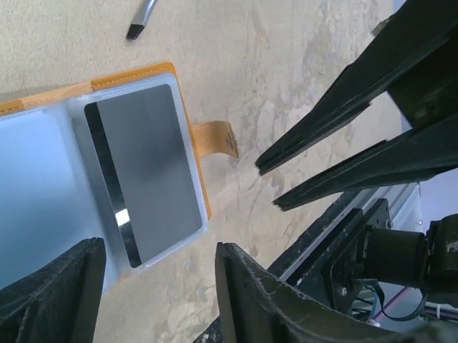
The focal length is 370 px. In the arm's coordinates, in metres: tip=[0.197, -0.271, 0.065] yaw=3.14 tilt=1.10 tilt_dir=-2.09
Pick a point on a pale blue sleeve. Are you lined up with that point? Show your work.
Pale blue sleeve: pixel (2, 190)
Going straight down, the gripper lands at: (85, 239)
Offset right in the picture ≈ -0.045 m
Offset up in the picture ≈ 0.024 m
Picture right, in the arm's axes = (cos(yaw), sin(yaw)) = (cos(3.14), sin(3.14)) = (-1.000, 0.002)
Picture up, in the arm's axes = (-sin(yaw), cos(yaw)) = (-0.002, -1.000)
Move = offset right · picture right + offset up · picture up = -0.045 · (-1.000, 0.002) + 0.024 · (-0.002, -1.000) = (0.045, -0.024) m
New position = tip + move = (0.197, -0.271) + (0.045, -0.024) = (0.242, -0.295) m
Length of the move = √(0.045² + (-0.024)²) = 0.051 m
Lined up (within 0.02 m)? 0.051 ≥ 0.02, so no
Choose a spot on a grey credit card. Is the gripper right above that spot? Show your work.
Grey credit card: pixel (148, 164)
Going straight down, the gripper lands at: (85, 239)
Offset right in the picture ≈ 0.026 m
Offset up in the picture ≈ 0.039 m
Picture right, in the arm's axes = (cos(yaw), sin(yaw)) = (cos(3.14), sin(3.14)) = (-1.000, 0.002)
Picture up, in the arm's axes = (-sin(yaw), cos(yaw)) = (-0.002, -1.000)
Move = offset right · picture right + offset up · picture up = 0.026 · (-1.000, 0.002) + 0.039 · (-0.002, -1.000) = (-0.026, -0.039) m
New position = tip + move = (0.197, -0.271) + (-0.026, -0.039) = (0.171, -0.310) m
Length of the move = √((-0.026)² + (-0.039)²) = 0.047 m
Lined up (within 0.02 m)? 0.047 ≥ 0.02, so no
